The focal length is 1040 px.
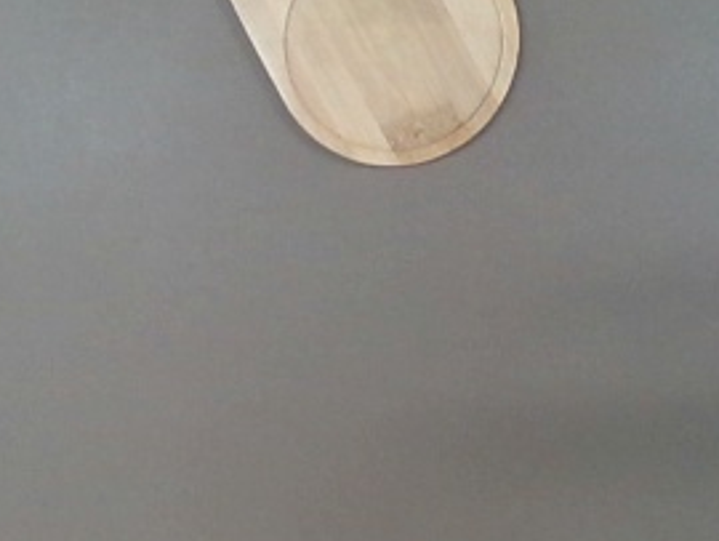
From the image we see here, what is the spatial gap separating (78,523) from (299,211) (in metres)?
0.23

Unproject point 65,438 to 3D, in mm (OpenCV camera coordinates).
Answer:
(-176, 100, 605)

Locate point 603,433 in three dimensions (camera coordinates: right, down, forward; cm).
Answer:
(14.2, 9.6, 61.1)

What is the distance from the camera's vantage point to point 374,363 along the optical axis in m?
0.60

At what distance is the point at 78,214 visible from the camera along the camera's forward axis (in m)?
0.59

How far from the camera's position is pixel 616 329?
605mm

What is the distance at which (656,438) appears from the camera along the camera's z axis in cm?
61.2

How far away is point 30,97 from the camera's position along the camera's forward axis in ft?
1.92

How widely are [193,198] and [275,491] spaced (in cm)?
18.0

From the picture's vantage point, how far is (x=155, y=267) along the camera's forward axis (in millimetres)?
596

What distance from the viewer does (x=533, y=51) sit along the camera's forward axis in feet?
1.93

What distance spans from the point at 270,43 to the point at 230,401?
206 millimetres

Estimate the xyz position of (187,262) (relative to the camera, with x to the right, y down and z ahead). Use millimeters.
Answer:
(-100, -4, 596)

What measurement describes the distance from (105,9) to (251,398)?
0.781 ft

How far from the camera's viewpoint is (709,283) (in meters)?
0.60

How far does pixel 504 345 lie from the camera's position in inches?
23.81

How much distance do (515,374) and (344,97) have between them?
0.19m

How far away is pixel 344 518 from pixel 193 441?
0.333 ft
